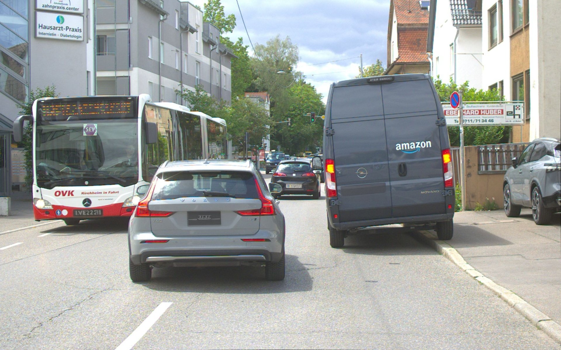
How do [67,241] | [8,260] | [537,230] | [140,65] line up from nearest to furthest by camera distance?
[8,260], [537,230], [67,241], [140,65]

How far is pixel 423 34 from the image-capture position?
7215 cm

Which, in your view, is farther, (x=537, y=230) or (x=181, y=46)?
(x=181, y=46)

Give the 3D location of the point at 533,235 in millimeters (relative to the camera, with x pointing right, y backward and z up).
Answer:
(4248, -16654, -1061)

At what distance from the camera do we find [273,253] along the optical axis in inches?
435

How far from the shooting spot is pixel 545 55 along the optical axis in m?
29.2

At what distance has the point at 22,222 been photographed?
80.1 ft

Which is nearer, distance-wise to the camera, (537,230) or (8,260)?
(8,260)

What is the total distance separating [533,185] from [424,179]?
15.5 ft

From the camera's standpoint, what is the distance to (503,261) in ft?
45.6

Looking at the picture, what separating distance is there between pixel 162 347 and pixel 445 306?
3.42 metres

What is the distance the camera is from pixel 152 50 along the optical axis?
205ft

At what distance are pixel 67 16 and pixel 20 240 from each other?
67.6 feet

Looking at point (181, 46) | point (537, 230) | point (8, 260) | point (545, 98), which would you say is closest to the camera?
point (8, 260)

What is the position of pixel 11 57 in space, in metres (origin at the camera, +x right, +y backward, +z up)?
(-11.22, -42.01, 4.75)

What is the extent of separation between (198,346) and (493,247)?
27.1 ft

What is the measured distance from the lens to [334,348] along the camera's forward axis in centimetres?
802

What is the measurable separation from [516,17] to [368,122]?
19.6 m

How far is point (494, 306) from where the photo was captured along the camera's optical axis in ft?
33.8

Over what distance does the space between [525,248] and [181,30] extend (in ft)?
188

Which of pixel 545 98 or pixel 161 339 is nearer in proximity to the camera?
pixel 161 339

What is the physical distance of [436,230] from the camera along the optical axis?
16.6m

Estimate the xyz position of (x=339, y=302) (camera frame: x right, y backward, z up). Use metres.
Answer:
(0.65, -10.67, -1.38)
